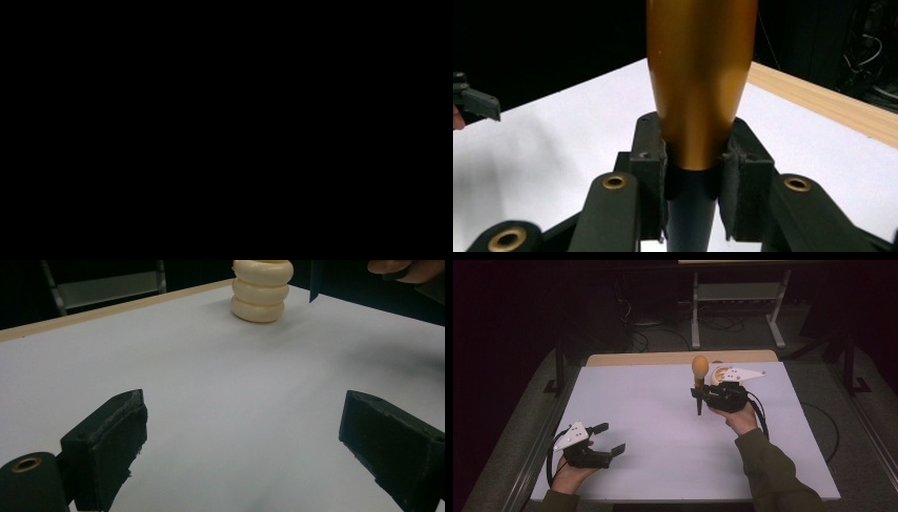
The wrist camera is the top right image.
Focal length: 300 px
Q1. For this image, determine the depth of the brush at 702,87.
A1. Approx. 6.9 centimetres

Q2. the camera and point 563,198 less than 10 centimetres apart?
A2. No

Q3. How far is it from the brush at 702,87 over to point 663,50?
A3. Approx. 1.2 centimetres

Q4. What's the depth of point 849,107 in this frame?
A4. Approx. 42.8 centimetres

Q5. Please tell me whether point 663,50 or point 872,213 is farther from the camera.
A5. Point 872,213

